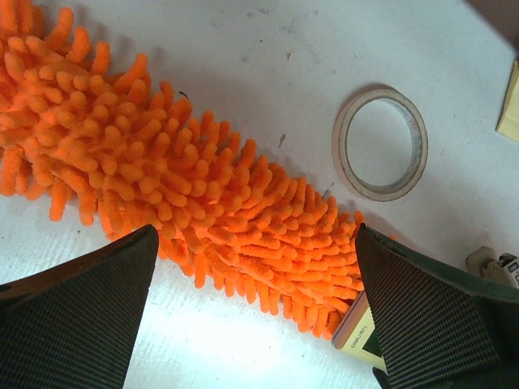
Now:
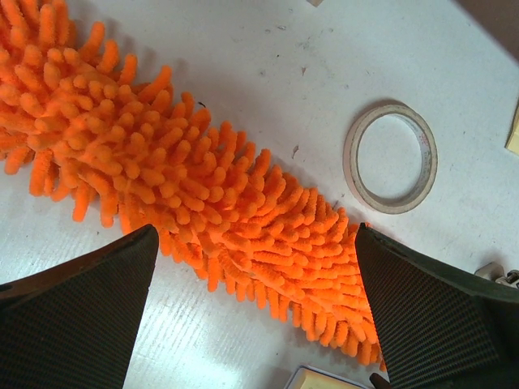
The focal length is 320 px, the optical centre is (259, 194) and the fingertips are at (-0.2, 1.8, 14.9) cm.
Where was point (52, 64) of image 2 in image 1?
[14, 54]
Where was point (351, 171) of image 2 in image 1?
[340, 159]
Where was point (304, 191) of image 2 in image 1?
[292, 182]
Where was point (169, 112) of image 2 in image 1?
[147, 103]
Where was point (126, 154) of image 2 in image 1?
[103, 149]
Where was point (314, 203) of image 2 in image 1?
[302, 193]
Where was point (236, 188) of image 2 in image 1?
[219, 181]
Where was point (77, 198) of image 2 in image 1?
[53, 196]
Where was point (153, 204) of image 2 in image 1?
[133, 200]
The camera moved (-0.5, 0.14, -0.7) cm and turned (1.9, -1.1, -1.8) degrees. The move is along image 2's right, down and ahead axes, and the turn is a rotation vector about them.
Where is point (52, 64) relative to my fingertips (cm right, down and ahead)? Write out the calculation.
Match in image 1: (14, 54)
Lens distortion: small
With the camera's turn undone = (14, 54) rotated by (-1.9, 1.1, 1.8) degrees = (31, 61)
Parallax in x = 31 - 52 = -21 px
Pixels from centre = 31 - 259 = -228 px
Depth = (focal length * move right - pixels from centre * move ahead) / parallax = (320 * (-0.5) - (-228) * (-0.7)) / (-21) = (-160 - 159.6) / (-21) = -319.6 / (-21) = 15.2 cm
Right of the camera: about -10.0 cm
Down from the camera: about -6.3 cm
From the fingertips = (right, down, depth) - fingertips = (-10.0, -6.3, 15.2) - (-0.2, 1.8, 14.9) = (-9.8, -8.1, 0.3) cm
Would closing now pinch that exact spot? no
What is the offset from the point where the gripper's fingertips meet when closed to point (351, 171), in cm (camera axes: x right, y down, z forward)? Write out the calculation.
Match in image 1: (340, 159)
Lens distortion: small
With the camera's turn undone = (340, 159) rotated by (-1.9, 1.1, 1.8) degrees = (347, 172)
Parallax in x = 347 - 351 = -4 px, too small to triangulate
Depth: about 25.5 cm
Right of the camera = (x - centre x) * depth / focal length = (351 - 259) * 25.5 / 320 = 7.3 cm
Down from the camera = (y - centre y) * depth / focal length = (171 - 194) * 25.5 / 320 = -1.8 cm
From the fingertips = (right, down, depth) - fingertips = (7.3, -1.8, 25.5) - (-0.2, 1.8, 14.9) = (7.5, -3.6, 10.6) cm
Would closing now pinch that exact spot? no
